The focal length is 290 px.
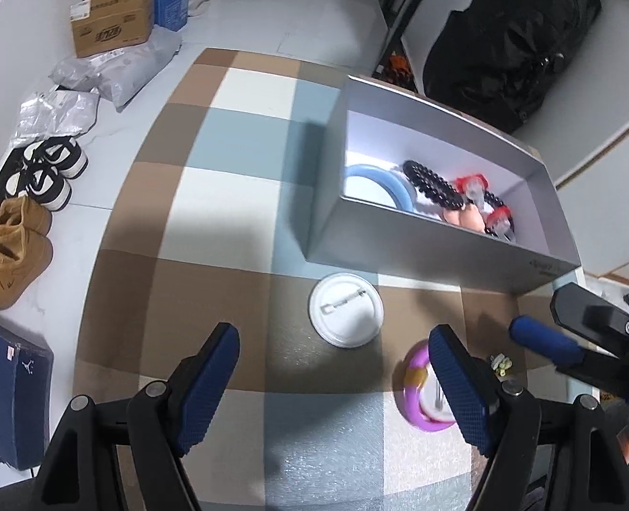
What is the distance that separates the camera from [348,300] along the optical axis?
0.158 metres

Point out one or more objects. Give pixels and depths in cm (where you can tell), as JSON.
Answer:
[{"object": "blue bangle", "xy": [381, 180]}, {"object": "silver box", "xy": [429, 239], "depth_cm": 13.2}, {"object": "cardboard carton", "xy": [114, 17]}, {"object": "white round pin badge", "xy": [346, 311], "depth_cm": 15.7}, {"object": "black backpack", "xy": [510, 39], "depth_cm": 29.1}, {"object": "purple bangle", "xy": [413, 399]}]

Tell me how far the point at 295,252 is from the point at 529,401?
0.136 m

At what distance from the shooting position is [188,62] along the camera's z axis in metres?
0.811

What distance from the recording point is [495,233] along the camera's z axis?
20.2cm

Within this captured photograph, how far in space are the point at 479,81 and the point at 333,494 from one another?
1.910 feet

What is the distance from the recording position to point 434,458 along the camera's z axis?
0.133m

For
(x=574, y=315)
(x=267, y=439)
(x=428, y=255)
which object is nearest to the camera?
(x=574, y=315)

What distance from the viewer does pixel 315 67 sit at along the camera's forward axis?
0.251m

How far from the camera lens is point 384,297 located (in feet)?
0.554

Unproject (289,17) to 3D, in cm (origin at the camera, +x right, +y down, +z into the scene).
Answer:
(-14.3, -117.5, 110.4)

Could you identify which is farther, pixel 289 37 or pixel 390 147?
pixel 289 37

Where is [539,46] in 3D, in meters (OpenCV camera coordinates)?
(0.343, -0.328, 0.266)

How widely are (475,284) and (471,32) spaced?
49.8 cm

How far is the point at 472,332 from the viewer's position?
0.173 meters

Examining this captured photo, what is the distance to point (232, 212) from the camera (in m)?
0.167

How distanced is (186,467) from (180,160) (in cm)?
17.9
